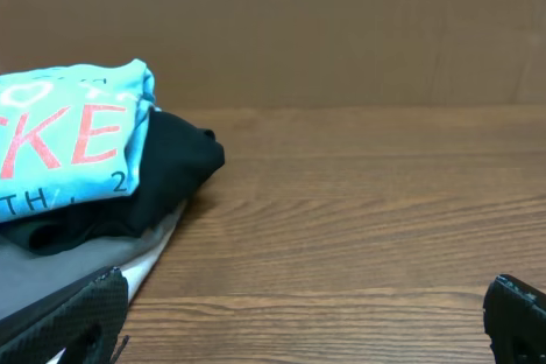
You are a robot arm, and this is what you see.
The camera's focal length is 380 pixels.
The camera sees the blue shirt at [34, 155] at a depth of 10.2 inches.
With respect to the gripper tips, the lateral displacement of the blue shirt at [34, 155] is 7.5 inches to the left.
